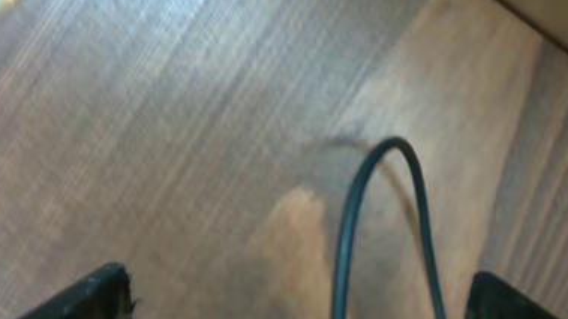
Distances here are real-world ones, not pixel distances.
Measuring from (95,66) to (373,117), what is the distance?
0.407 feet

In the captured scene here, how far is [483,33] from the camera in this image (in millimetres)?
210

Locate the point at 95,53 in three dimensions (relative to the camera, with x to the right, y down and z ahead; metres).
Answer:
(-0.082, -0.047, 0.212)

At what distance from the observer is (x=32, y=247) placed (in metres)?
0.217

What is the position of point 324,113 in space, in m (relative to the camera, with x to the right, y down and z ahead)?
(0.018, -0.021, 0.213)

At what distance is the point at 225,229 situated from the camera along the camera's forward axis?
0.710 ft

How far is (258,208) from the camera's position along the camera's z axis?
216 mm

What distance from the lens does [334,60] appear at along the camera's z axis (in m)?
0.212

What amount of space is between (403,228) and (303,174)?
5.1 cm

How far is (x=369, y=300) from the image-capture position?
0.218 meters

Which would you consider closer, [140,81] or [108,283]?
[108,283]

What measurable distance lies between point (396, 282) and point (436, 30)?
11.3 cm

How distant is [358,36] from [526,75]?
7.8 cm

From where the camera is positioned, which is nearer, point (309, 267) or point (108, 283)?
point (108, 283)

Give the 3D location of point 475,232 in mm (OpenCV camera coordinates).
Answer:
(86, 33, 216)

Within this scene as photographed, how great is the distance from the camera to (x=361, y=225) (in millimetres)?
216

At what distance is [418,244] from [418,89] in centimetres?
6.9

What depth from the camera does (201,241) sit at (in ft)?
0.711

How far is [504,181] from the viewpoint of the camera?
215 millimetres
